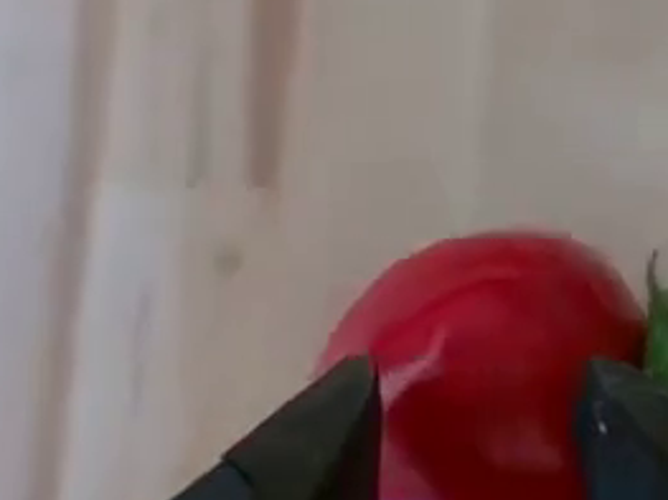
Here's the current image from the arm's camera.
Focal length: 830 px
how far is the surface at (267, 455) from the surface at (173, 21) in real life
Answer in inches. 5.6 inches
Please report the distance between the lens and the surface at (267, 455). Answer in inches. 3.0 inches
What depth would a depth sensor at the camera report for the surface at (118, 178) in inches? 7.5 inches
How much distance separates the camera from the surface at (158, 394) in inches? 7.2 inches
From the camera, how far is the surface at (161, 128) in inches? 7.5 inches
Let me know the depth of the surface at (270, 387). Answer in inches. 7.0 inches
